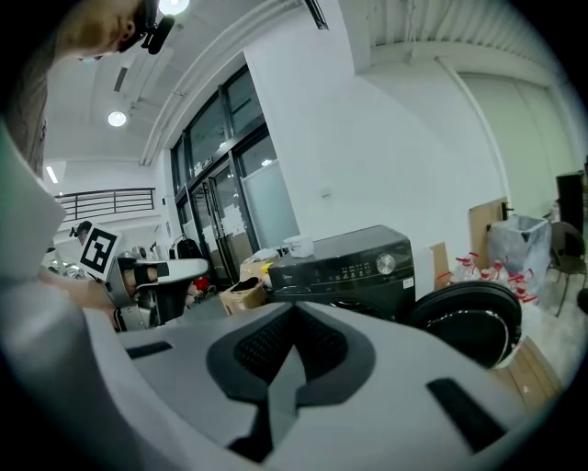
the machine located at 353,268 distance from viewpoint:
0.45 m.
extra camera distance point 355,137 compared to point 361,299:
0.59 m.
point 261,227 camera range:
2.10 m.
point 247,198 depth from viewpoint:
2.13 m.
point 356,213 distance from lens:
1.19 m.
distance from point 169,199 to point 276,222:
3.54 m.
point 169,199 distance from lens:
3.08 m.
